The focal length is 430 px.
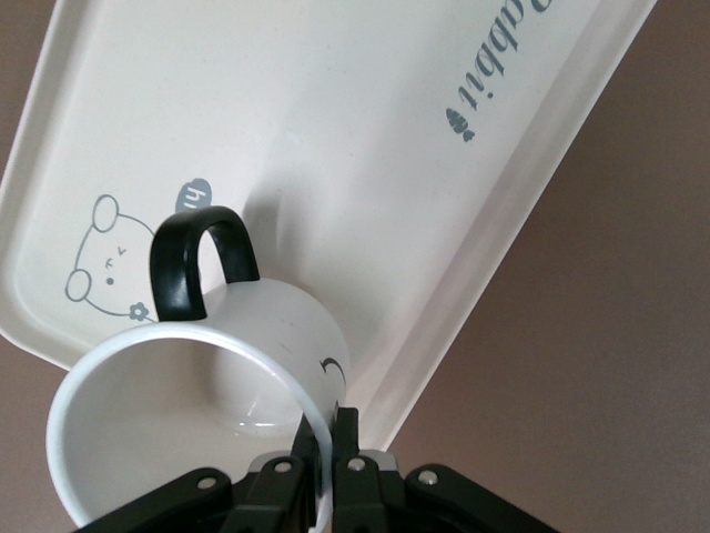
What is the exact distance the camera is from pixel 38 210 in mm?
214

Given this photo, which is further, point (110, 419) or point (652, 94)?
point (652, 94)

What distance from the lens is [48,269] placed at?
21.9 centimetres

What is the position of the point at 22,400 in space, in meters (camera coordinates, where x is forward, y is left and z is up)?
(0.237, 0.186, -0.072)

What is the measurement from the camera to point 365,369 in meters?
0.22

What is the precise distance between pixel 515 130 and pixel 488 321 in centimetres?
9.1

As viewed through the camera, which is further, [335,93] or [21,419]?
[21,419]

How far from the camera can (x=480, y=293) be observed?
0.692ft

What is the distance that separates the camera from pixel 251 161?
0.670 feet

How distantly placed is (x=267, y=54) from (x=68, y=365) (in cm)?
18.5

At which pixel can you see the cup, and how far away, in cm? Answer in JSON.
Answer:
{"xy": [199, 411], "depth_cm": 21.0}

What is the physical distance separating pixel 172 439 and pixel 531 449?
180 millimetres

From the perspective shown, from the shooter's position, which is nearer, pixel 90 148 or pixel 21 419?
pixel 90 148

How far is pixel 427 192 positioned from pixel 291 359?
107 millimetres

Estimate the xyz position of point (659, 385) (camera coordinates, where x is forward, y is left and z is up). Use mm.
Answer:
(217, -153, -58)

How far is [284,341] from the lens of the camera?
14.6 cm

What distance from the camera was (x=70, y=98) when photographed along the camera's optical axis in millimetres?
202

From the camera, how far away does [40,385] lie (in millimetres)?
235
